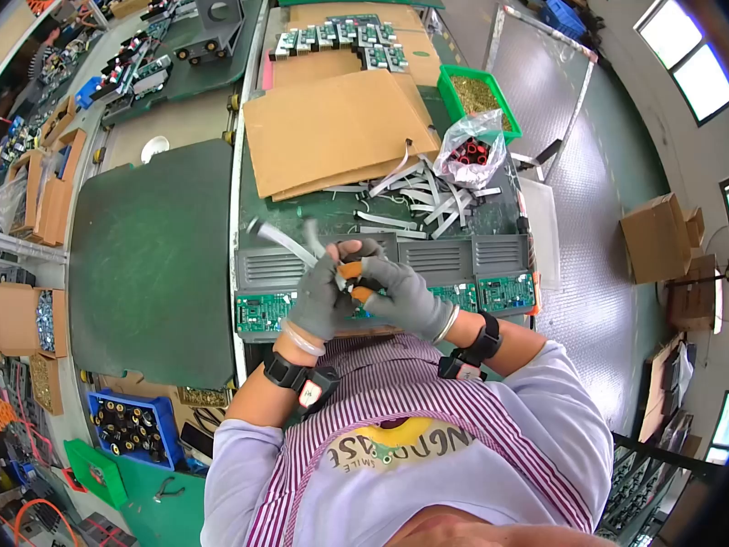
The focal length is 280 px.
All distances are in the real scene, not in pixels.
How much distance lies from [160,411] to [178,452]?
141mm

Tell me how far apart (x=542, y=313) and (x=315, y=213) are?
5.008 ft

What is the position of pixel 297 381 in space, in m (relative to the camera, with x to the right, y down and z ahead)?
(-0.081, 0.135, 0.321)

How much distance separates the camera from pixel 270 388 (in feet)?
1.03

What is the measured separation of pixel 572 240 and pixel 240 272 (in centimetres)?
203.8

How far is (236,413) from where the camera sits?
0.30 meters

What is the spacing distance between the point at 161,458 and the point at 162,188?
71.6 cm

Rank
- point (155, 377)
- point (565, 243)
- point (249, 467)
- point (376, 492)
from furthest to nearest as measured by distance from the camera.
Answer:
1. point (565, 243)
2. point (155, 377)
3. point (249, 467)
4. point (376, 492)

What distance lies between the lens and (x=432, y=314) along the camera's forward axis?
12.23 inches

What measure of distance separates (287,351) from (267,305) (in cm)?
17.3

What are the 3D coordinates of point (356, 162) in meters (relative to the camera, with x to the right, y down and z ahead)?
(-0.015, -0.228, 0.543)

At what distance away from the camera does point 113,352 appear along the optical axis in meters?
0.49

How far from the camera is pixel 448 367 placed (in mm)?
333

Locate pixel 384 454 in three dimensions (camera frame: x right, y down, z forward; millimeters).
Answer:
(23, 176, 232)

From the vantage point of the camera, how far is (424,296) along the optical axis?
0.32 m

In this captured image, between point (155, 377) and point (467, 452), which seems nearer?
point (467, 452)

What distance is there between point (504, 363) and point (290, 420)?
0.29m

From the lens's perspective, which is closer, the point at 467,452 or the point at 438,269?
the point at 467,452

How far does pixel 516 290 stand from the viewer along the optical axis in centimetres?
52.0

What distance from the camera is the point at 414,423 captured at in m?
0.25

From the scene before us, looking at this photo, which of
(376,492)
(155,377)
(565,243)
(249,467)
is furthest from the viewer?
(565,243)

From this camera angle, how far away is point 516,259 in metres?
0.55

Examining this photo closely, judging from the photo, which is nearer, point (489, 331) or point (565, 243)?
point (489, 331)
